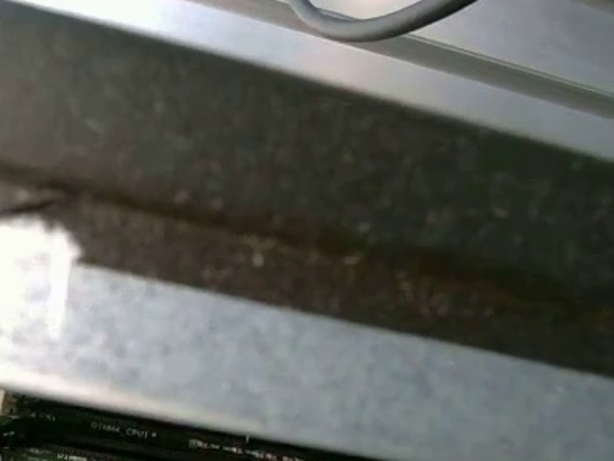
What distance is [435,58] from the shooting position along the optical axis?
0.765 feet

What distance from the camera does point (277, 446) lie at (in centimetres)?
17.7

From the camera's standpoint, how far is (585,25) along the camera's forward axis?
0.248 metres

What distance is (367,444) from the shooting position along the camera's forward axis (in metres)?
0.033

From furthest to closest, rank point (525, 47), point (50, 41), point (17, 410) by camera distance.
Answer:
point (525, 47) → point (17, 410) → point (50, 41)

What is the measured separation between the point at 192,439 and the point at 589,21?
211mm

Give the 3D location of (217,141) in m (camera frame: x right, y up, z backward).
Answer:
(-0.004, 0.004, -0.031)

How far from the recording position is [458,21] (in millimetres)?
237

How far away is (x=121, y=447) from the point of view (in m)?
0.169

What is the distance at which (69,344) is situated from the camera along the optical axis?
0.030 meters

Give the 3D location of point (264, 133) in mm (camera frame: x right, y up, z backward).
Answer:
(-2, 5, -32)

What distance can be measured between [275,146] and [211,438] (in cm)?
15.8

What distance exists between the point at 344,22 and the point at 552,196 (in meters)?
0.199

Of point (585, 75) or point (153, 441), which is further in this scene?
point (585, 75)

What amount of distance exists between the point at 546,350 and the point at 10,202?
0.030m

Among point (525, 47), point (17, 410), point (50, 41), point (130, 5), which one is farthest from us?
point (525, 47)

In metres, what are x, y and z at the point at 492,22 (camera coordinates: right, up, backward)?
(0.068, 0.075, -0.240)

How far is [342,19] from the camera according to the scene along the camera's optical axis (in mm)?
224

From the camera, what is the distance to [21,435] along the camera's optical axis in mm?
159

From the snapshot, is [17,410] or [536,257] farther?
[17,410]

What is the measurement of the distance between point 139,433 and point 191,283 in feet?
0.509

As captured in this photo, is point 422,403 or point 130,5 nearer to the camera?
point 422,403
